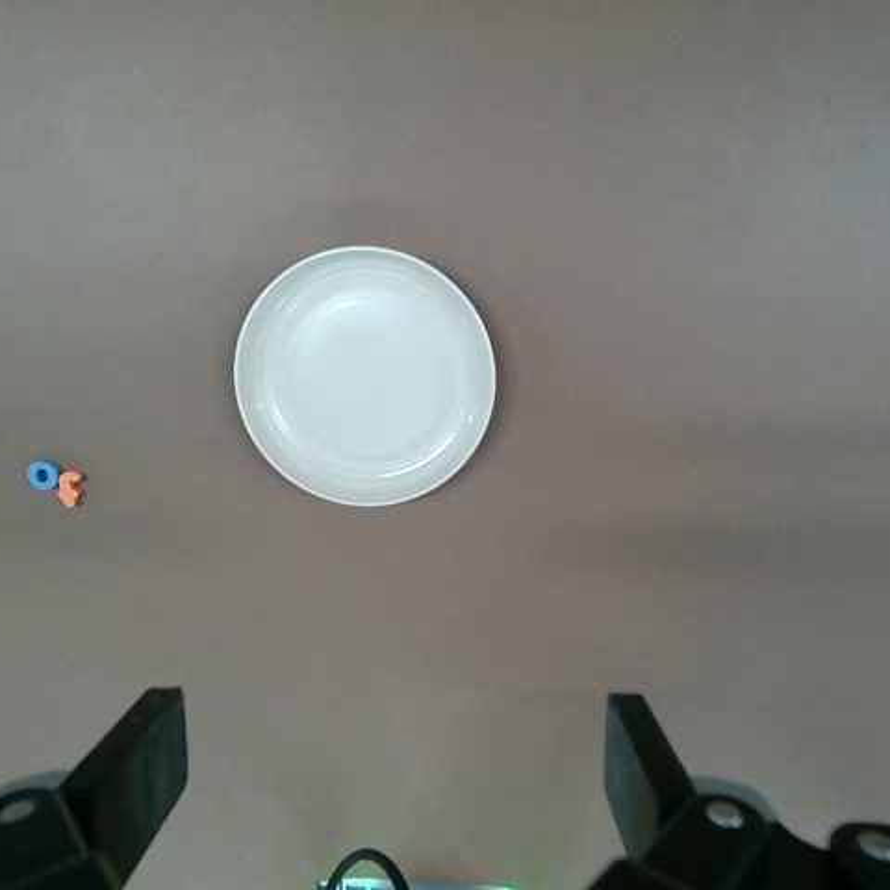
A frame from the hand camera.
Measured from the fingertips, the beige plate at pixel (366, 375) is 42 centimeters away.
